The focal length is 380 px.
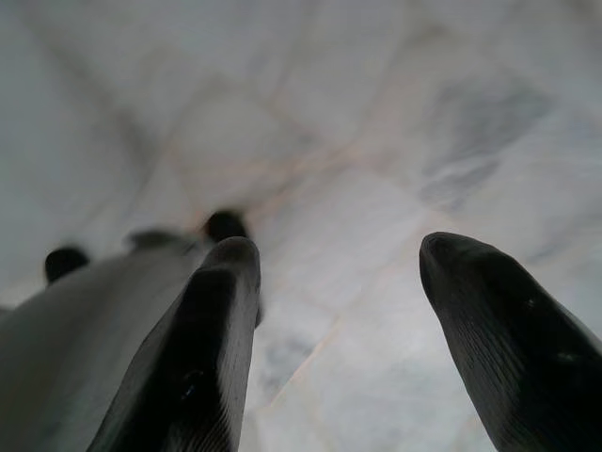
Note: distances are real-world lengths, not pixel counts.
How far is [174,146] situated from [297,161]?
201 millimetres

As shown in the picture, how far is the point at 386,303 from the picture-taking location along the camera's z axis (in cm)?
64.7

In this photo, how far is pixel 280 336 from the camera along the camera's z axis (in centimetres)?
64.7

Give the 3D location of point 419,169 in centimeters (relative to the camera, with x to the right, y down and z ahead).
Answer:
(19.5, -8.6, 63.1)

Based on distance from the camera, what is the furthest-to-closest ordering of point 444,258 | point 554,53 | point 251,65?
point 554,53
point 251,65
point 444,258

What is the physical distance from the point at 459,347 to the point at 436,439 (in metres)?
0.71

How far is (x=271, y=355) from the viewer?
649 millimetres

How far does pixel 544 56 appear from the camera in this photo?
784 millimetres

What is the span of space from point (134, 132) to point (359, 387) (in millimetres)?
573

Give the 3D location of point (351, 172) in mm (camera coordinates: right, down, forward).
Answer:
(81, -81, 627)

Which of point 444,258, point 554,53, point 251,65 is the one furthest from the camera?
point 554,53

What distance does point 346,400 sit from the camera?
2.162 ft

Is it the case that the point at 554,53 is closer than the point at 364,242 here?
No

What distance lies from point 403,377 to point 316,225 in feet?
1.00

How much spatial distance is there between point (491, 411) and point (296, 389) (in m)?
0.64

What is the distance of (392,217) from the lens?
2.082ft

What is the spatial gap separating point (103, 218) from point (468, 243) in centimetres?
64.6

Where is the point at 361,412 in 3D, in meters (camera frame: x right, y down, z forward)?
(0.103, 0.332, 0.661)

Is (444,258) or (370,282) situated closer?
(444,258)

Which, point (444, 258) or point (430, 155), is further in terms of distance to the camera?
point (430, 155)

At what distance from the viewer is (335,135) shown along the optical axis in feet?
2.04

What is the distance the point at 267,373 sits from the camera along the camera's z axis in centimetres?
65.2

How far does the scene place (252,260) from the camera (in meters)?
0.09
